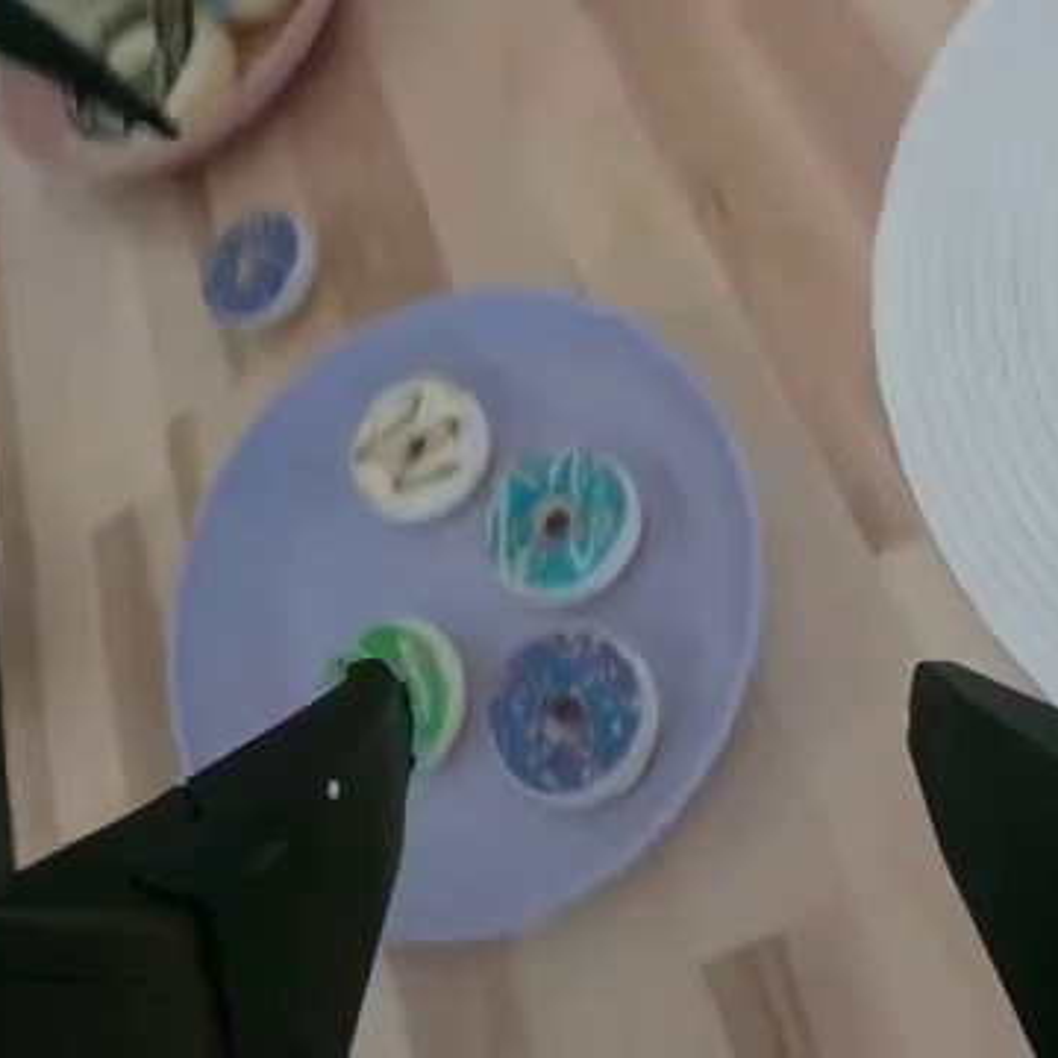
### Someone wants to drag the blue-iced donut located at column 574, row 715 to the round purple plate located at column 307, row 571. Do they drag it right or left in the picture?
left

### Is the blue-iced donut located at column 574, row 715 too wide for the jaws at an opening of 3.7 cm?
yes

